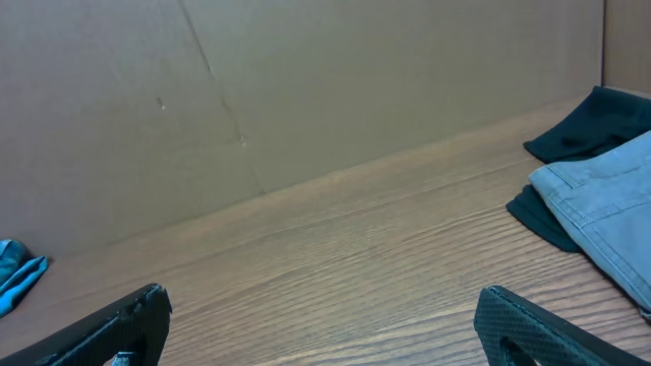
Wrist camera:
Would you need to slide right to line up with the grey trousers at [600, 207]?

yes

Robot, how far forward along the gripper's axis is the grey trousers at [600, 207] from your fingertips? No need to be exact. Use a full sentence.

Ignoring sideways offset, the grey trousers at [600, 207] is ahead of the fingertips along the approach axis by 0.20 m.

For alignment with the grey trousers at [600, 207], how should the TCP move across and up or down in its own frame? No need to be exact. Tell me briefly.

Go 0.26 m right and 0.08 m down.

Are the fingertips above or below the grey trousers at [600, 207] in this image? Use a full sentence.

The fingertips appear below the grey trousers at [600, 207] in the image.

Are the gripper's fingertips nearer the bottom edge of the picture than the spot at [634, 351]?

No.

